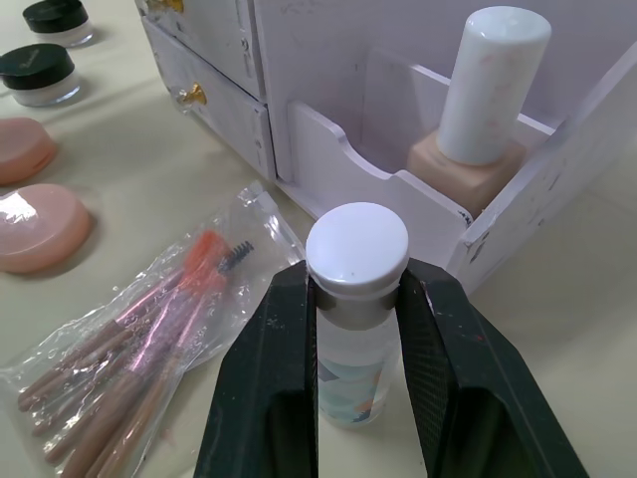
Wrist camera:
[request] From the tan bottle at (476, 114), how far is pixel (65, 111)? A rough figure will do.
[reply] It comes to 31 cm.
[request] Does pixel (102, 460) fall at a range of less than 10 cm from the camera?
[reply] Nope
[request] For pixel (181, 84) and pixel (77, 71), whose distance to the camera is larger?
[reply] That would be pixel (77, 71).
